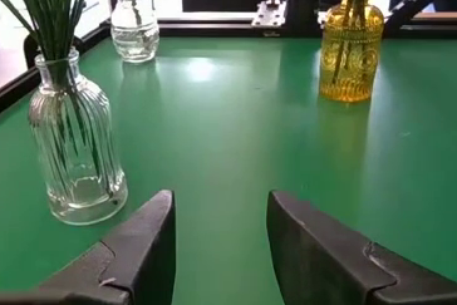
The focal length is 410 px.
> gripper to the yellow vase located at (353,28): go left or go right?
Right
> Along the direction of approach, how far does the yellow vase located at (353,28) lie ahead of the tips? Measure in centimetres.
Approximately 35.6 cm
